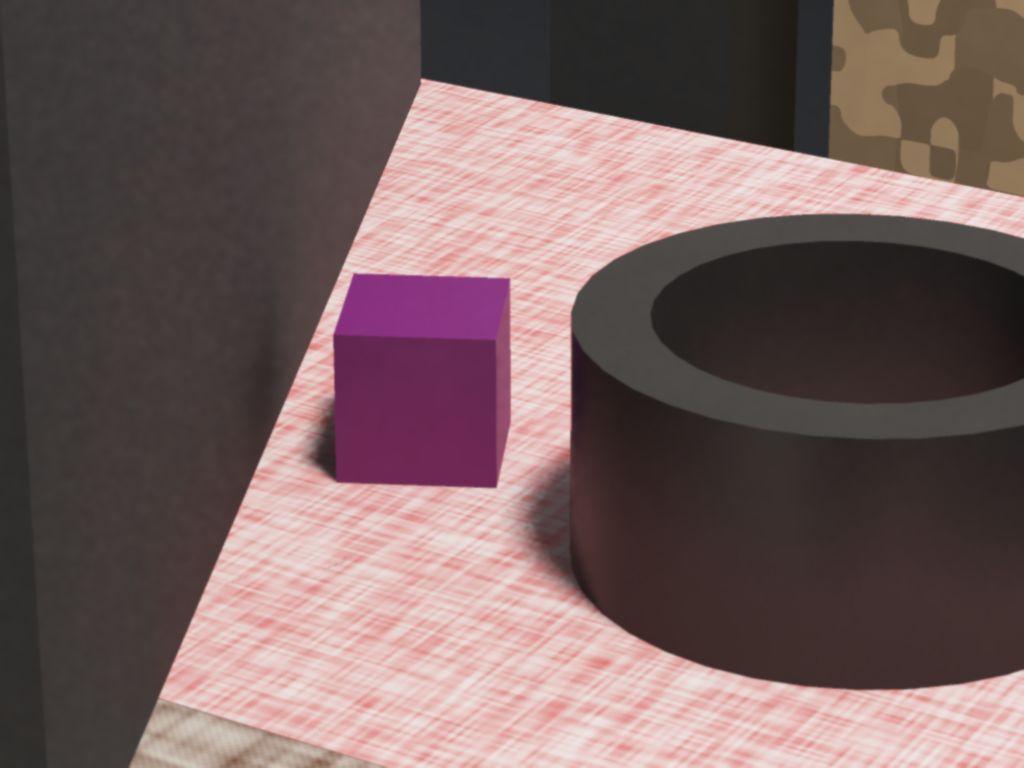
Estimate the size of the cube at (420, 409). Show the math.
Real span ≈ 4.3 cm
Opposite edges: (418, 485), (425, 275)
Span in the image = sqrt((425 - 418)^2 + (485 - 275)^2) = 210 px
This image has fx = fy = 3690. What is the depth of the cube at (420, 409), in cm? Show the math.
Depth = focal length * real span / span in the image = 3690 * 4.3 / 210 = 75.6 cm
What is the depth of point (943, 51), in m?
2.07
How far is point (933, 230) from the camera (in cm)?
70.8
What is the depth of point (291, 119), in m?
0.74
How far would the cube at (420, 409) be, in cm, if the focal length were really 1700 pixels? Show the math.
Depth = focal length * real span / span in the image = 1700 * 4.3 / 210 = 34.8 cm
